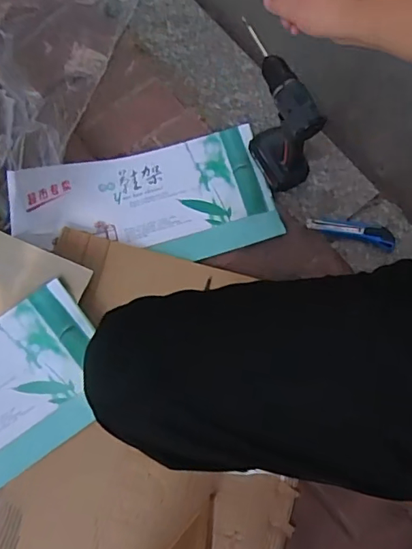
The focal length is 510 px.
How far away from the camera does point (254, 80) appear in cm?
104.8

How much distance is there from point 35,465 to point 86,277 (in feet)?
1.103

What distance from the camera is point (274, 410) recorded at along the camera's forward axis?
0.439 m

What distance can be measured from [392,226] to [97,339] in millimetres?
688

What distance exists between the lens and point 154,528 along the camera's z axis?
0.851 m

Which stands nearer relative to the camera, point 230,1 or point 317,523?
point 317,523

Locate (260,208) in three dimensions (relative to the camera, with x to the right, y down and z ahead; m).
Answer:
(0.106, -0.128, 0.991)

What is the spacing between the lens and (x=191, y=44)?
1071 millimetres

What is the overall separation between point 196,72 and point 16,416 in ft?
2.463

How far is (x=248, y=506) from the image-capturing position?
85.4cm

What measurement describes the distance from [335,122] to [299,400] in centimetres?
80.7

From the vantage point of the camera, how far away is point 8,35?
108.0 cm

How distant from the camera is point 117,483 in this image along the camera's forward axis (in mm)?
866

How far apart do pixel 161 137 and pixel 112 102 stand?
0.118 m

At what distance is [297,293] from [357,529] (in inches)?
22.03

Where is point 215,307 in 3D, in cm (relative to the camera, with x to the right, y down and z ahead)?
(0.9, 3.1, 48.3)

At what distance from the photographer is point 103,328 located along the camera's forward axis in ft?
1.566

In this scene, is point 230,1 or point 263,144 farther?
point 230,1

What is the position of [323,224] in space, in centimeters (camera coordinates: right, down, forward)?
(22.0, -9.4, 95.8)

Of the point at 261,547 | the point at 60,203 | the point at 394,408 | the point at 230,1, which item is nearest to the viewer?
the point at 394,408

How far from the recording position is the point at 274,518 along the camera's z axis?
0.852 m

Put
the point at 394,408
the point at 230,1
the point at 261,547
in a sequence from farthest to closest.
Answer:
the point at 230,1 → the point at 261,547 → the point at 394,408

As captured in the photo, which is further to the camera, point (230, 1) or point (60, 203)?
point (230, 1)
